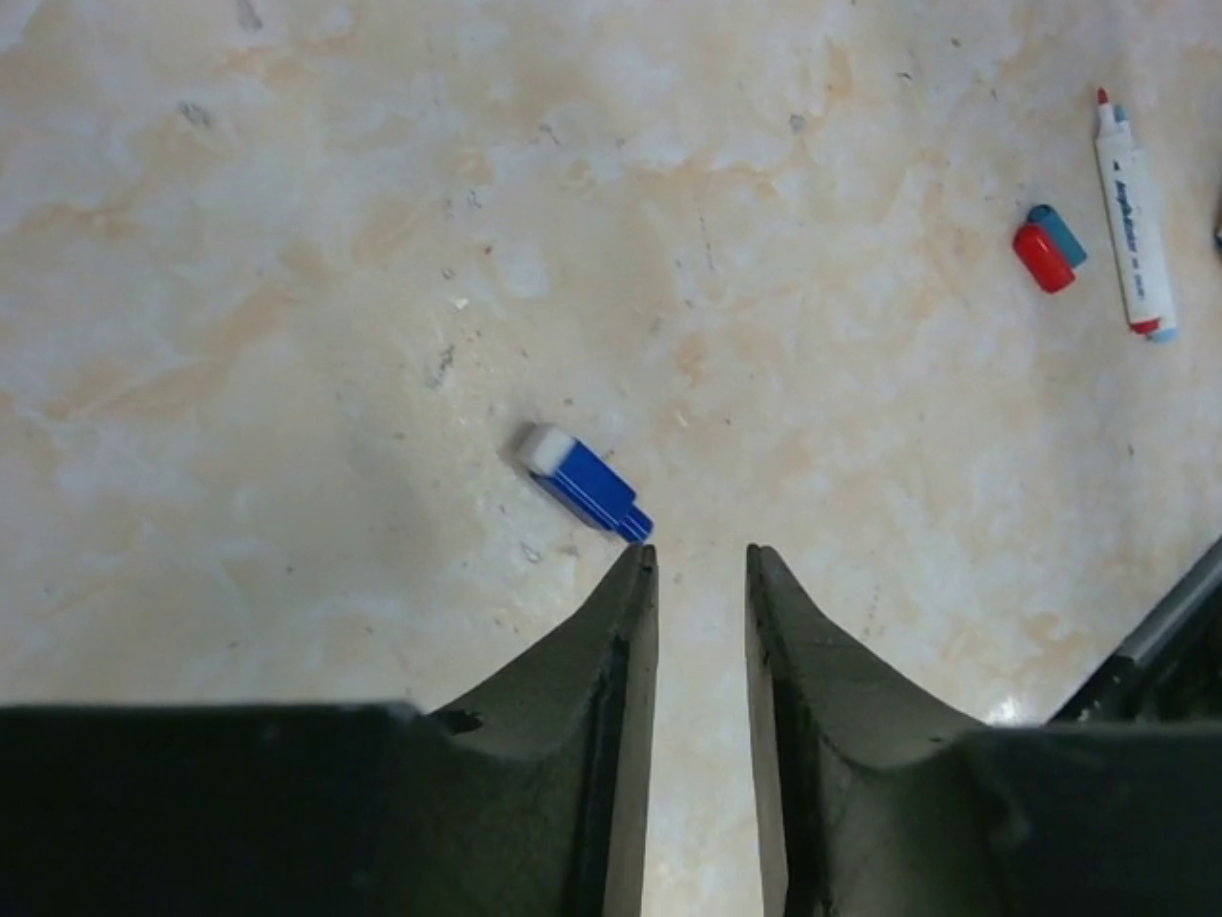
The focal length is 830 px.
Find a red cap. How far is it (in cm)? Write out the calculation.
Pixel: (1039, 253)
Edge pixels: (1020, 227), (1064, 288)
Size in the image = √((1064 − 1020)² + (288 − 227)²) = 75 px
Actual size ≈ 3.2 cm
Depth = focal length × actual size ÷ size in the image = 830 × 3.2 ÷ 75 = 35.4 cm
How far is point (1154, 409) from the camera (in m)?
0.41
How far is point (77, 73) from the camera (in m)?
0.15
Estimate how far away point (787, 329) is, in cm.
26.0
